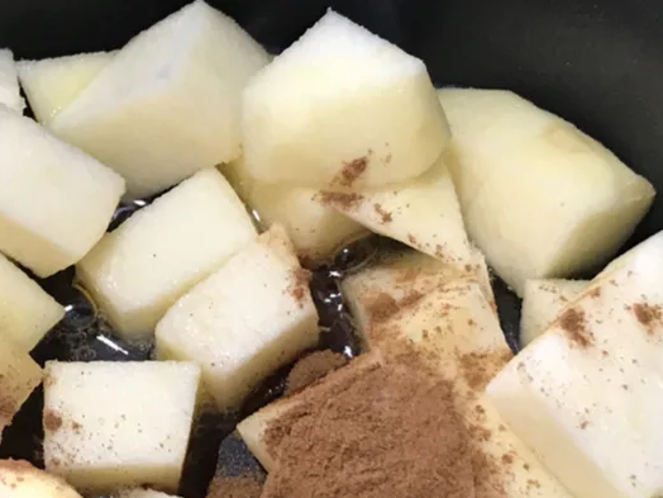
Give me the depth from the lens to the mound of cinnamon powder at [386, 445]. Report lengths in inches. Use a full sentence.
From the viewpoint of this photo, the mound of cinnamon powder at [386, 445] is 7.5 in away.
